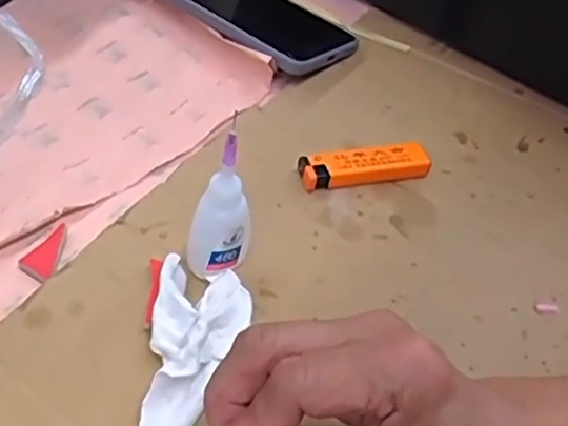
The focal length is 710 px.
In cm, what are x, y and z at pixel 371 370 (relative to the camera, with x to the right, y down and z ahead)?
(2.9, 5.3, 24.2)

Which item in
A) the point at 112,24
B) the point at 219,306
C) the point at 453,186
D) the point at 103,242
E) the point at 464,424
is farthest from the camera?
the point at 112,24

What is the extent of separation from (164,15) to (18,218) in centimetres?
23.3

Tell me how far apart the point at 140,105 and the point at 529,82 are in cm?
28.1

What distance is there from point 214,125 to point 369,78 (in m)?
0.128

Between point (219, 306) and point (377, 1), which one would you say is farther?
point (377, 1)

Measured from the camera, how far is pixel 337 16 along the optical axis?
563 mm

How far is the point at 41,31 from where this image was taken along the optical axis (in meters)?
0.514

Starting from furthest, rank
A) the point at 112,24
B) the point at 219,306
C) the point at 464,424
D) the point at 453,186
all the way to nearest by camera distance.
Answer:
1. the point at 112,24
2. the point at 453,186
3. the point at 219,306
4. the point at 464,424

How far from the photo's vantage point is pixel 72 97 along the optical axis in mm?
465

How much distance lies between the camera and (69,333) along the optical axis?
1.123ft

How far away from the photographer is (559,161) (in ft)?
1.564

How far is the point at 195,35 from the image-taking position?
1.738 ft

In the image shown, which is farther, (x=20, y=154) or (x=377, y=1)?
(x=377, y=1)

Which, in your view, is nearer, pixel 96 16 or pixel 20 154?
pixel 20 154

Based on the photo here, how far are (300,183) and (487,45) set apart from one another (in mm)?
187

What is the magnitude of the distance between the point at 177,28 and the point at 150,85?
0.234 feet

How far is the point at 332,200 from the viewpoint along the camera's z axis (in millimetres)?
429

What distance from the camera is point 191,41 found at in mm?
529

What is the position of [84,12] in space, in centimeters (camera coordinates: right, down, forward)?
(-15.6, -15.8, 54.1)

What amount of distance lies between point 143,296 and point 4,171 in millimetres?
124

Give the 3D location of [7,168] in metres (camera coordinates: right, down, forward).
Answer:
(-0.165, -0.026, 0.410)

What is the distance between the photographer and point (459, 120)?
498mm
